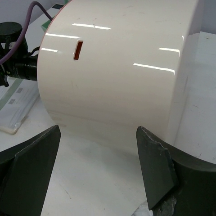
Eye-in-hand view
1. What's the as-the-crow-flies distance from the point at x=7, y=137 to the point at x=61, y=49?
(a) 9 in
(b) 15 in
(b) 15 in
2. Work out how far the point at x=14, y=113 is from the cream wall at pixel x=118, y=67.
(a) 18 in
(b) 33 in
(a) 18 in
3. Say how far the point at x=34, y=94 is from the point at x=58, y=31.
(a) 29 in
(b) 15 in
(b) 15 in
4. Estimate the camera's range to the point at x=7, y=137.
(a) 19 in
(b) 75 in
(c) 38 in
(a) 19 in
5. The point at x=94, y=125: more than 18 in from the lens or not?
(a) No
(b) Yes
(a) No
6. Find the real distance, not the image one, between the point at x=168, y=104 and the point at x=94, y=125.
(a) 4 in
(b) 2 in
(a) 4 in
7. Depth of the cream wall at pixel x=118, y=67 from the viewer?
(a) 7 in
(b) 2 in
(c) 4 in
(a) 7 in
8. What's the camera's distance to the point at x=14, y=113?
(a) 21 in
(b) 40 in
(a) 21 in
